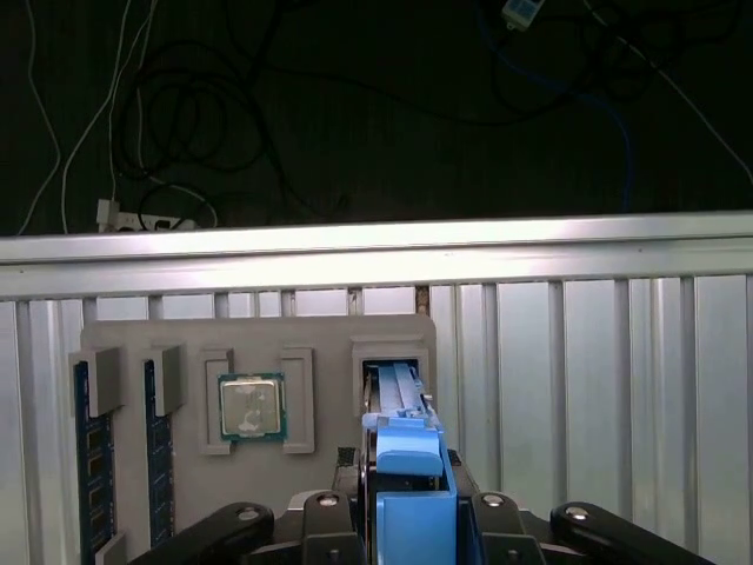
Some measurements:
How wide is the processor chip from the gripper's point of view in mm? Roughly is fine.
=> 35 millimeters.
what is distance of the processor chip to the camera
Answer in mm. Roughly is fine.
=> 259 millimeters.
